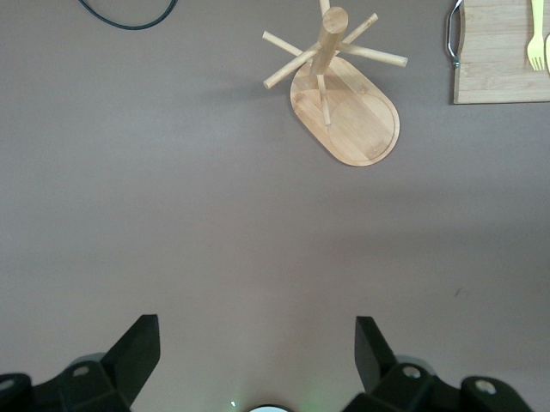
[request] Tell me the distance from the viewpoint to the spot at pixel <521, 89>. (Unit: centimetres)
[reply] 57.0 cm.
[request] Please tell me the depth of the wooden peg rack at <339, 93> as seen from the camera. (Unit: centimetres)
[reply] 58.8 cm.
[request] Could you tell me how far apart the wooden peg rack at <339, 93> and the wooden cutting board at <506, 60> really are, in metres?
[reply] 0.287 m.
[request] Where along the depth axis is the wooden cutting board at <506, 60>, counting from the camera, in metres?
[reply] 0.562 m.
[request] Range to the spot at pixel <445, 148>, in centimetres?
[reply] 60.6 cm.
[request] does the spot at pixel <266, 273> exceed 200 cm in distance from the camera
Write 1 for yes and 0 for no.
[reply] 0
